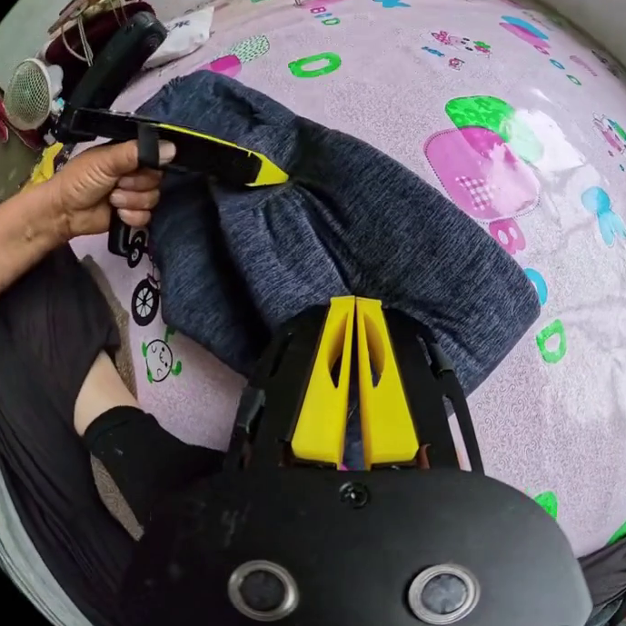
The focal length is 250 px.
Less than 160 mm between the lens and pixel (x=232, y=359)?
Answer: no
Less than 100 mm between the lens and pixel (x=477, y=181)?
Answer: no
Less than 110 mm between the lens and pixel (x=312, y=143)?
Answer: no
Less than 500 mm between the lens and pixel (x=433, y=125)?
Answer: yes
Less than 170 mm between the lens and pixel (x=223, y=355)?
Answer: no
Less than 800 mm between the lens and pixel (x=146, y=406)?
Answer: yes
